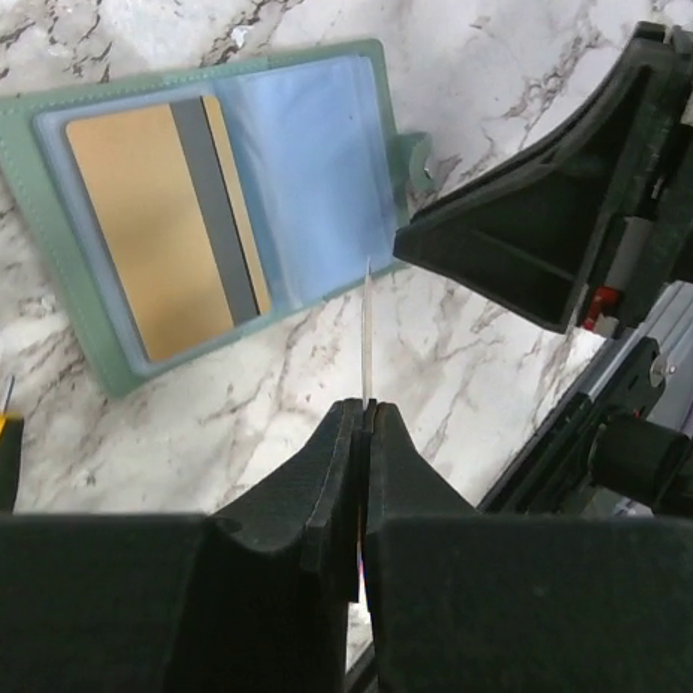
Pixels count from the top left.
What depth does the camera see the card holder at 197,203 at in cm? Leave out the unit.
21.4
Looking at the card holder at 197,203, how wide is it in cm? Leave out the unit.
10.1
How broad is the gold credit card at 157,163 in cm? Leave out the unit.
5.2
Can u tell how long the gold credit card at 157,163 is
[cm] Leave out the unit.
8.5
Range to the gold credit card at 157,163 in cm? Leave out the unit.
20.1
